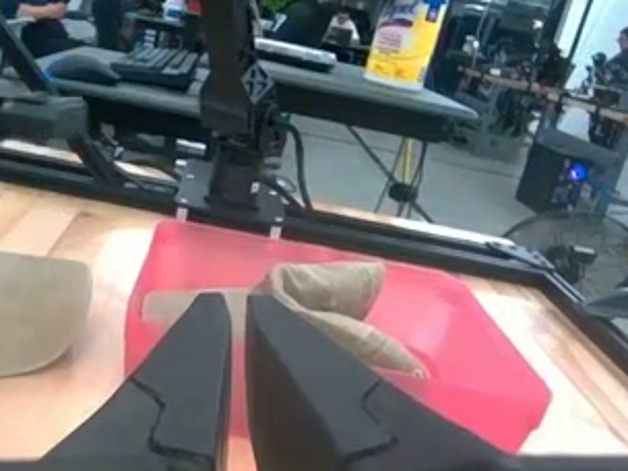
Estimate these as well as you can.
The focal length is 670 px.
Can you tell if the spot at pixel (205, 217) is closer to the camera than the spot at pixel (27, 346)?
No.
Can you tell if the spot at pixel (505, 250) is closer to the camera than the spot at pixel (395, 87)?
Yes.
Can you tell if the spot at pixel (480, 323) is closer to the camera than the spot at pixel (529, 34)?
Yes.
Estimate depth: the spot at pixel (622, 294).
Maybe 0.750 m.
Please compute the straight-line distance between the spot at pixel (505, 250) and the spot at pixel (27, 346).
It's about 0.625 m.
